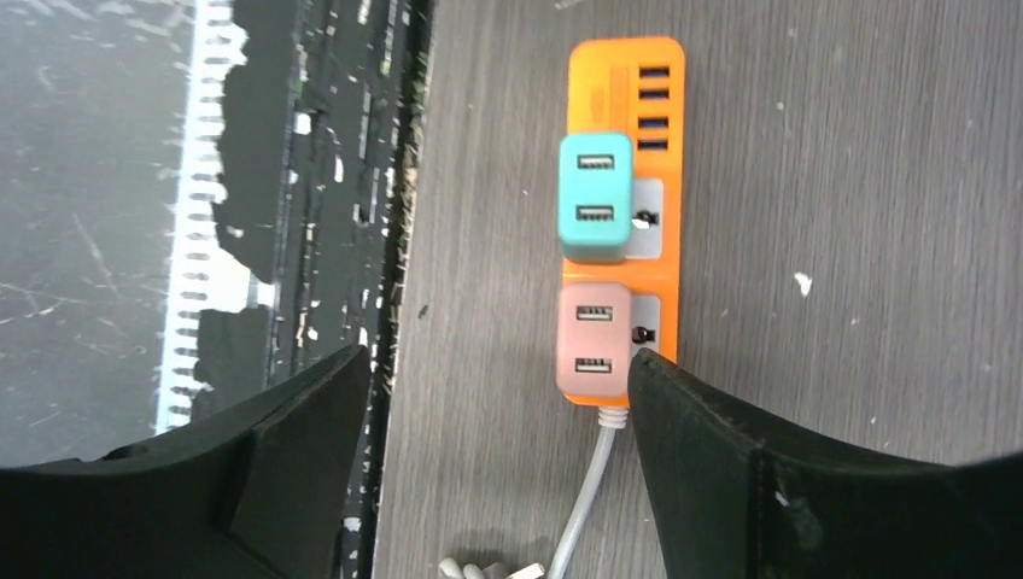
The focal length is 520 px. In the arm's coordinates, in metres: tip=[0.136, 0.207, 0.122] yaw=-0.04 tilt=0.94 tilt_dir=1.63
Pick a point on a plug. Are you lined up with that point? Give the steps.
Plug: at (595, 165)
Spot straight below the gripper: (528, 345)
Gap right in the image ≈ 0.030 m
Gap up in the image ≈ 0.064 m
Image right, in the arm's axes = (cos(yaw), sin(yaw)) = (cos(-0.04), sin(-0.04)) = (0.999, -0.040)
Image up, in the arm's axes = (-sin(yaw), cos(yaw)) = (0.040, 0.999)
Move = gap right × image right + gap up × image up = 0.030 × (0.999, -0.040) + 0.064 × (0.040, 0.999) = (0.033, 0.063) m
New position = tip + move = (0.136, 0.207) + (0.033, 0.063) = (0.169, 0.270) m
Distance to move = √(0.033² + 0.063²) = 0.071 m
Lined up (within 0.02 m)? 0.071 ≥ 0.02, so no
